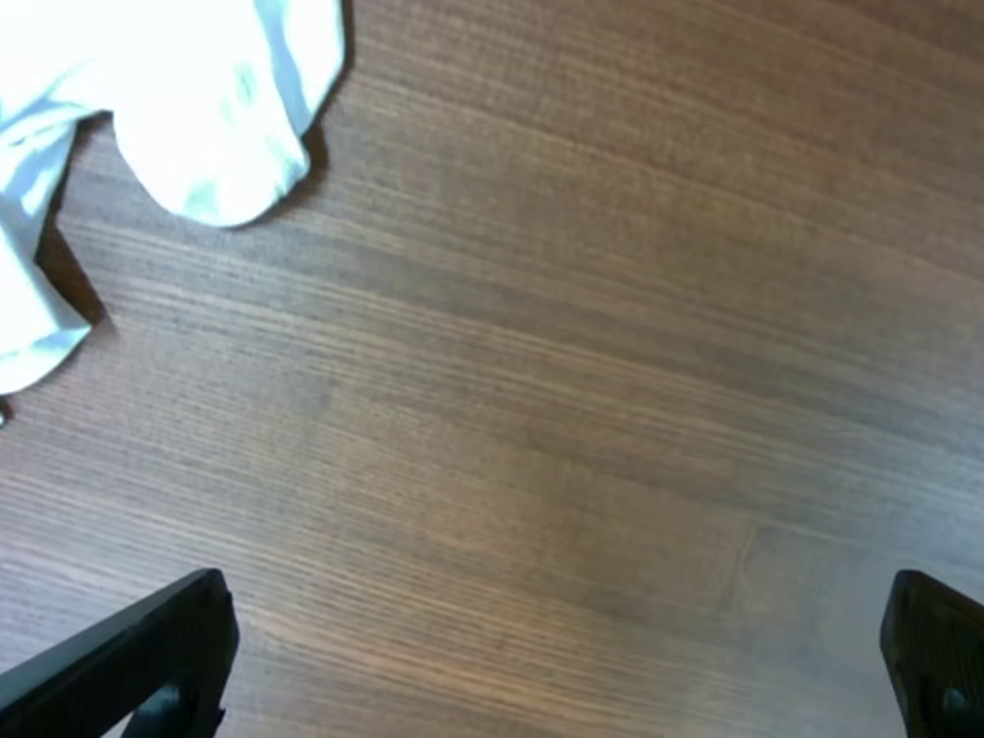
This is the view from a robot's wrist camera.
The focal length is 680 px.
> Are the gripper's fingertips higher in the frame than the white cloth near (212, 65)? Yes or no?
no
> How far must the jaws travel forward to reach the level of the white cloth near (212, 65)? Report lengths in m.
0.151
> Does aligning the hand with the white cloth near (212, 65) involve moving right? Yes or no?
no
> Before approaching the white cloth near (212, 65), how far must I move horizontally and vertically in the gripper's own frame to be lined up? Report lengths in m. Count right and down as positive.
[-0.107, -0.065]
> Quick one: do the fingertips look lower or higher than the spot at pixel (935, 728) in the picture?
higher
